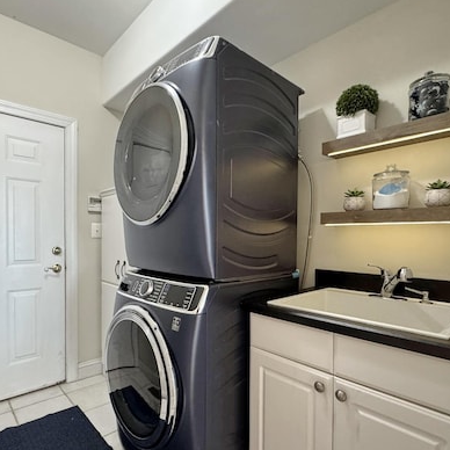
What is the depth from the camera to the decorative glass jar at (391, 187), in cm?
135.9
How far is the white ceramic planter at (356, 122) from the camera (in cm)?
145.2
